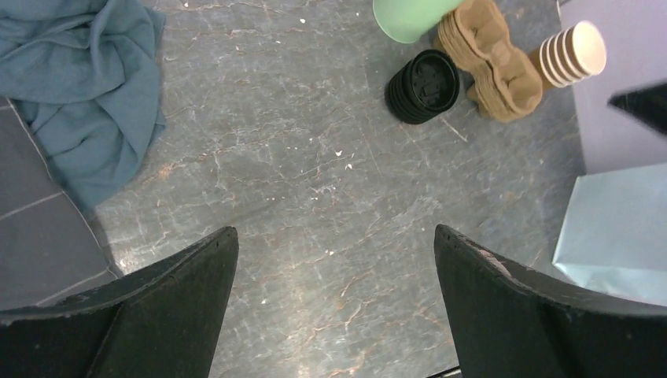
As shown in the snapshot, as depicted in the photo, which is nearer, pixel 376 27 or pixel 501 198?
pixel 376 27

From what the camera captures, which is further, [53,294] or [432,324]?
[432,324]

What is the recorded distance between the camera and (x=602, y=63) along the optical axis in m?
0.557

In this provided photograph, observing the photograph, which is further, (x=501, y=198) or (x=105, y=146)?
(x=501, y=198)

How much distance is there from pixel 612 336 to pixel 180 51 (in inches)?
19.12

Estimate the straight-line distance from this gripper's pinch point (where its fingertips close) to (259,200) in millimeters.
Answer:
312

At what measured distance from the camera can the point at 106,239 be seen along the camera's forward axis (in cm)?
37.0

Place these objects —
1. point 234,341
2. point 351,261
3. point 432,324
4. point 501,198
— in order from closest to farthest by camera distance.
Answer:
point 234,341, point 351,261, point 432,324, point 501,198

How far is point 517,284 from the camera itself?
84 millimetres

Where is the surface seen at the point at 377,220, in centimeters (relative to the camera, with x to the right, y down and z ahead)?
(5.7, 4.5, 51.3)

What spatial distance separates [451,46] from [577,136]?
419mm

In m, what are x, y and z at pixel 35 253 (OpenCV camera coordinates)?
(-0.288, 0.061, 0.320)

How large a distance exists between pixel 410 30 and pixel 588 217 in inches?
19.56

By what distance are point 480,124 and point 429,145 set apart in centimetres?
13.1

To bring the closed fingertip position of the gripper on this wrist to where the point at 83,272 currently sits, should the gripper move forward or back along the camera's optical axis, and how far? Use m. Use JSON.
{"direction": "forward", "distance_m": 0.188}

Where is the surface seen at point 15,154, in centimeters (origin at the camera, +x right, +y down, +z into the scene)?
(-29.3, -3.2, 30.5)

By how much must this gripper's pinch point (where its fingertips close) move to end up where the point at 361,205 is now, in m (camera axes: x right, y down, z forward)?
(0.035, 0.005, 0.356)

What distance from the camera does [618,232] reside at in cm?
59.3

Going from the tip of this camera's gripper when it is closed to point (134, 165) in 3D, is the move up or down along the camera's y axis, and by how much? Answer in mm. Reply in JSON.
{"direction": "up", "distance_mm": 45}

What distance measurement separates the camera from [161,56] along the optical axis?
415 mm

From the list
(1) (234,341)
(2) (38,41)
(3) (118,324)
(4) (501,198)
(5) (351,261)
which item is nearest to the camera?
(3) (118,324)

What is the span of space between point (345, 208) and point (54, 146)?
0.339m

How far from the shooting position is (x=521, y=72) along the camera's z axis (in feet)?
1.918

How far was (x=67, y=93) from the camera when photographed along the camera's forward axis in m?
0.332

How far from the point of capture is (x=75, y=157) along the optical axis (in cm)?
34.3

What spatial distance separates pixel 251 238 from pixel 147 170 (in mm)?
145

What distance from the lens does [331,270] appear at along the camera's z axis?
0.474 meters
